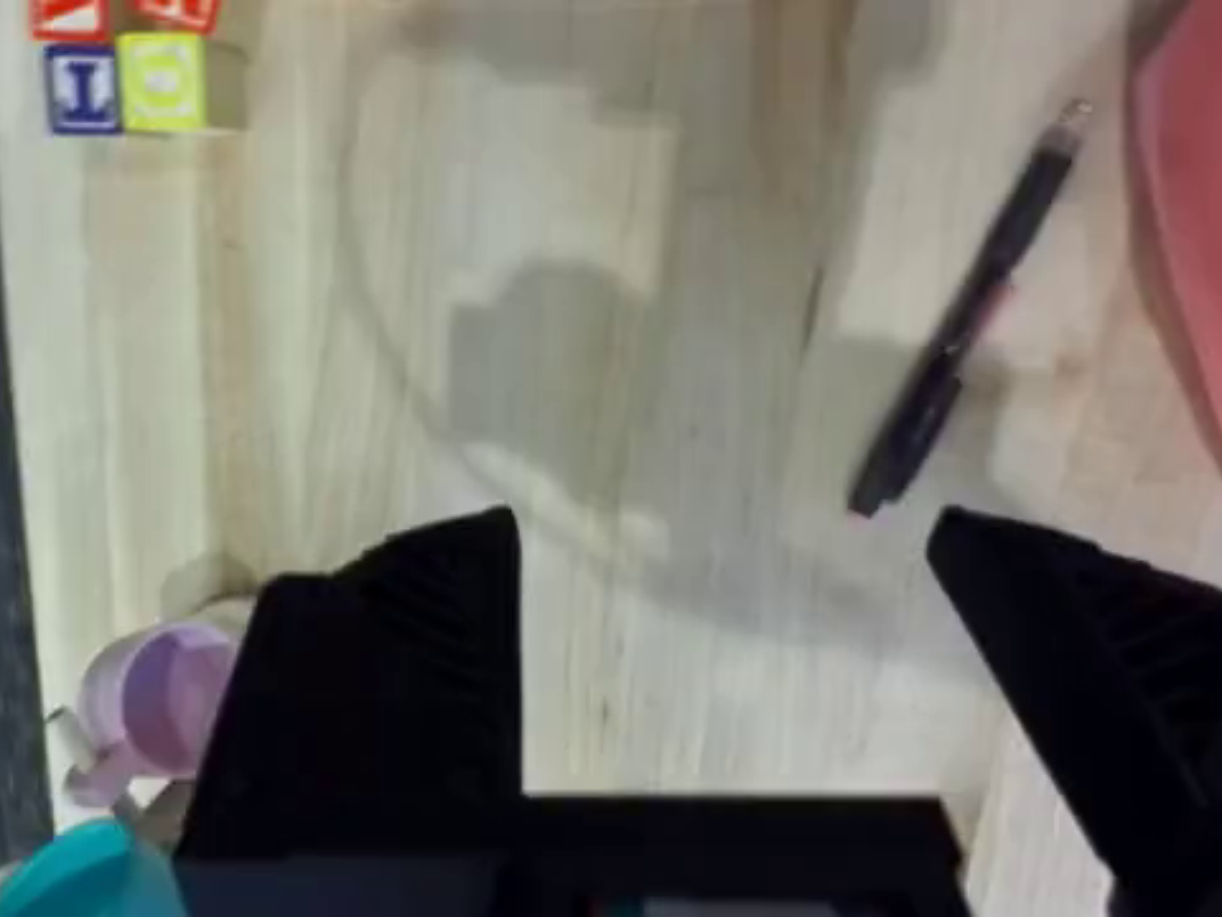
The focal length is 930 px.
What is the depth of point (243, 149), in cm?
34.2
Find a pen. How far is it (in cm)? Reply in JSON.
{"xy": [925, 398], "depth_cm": 31.1}
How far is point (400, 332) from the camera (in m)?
0.35
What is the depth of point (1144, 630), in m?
0.16
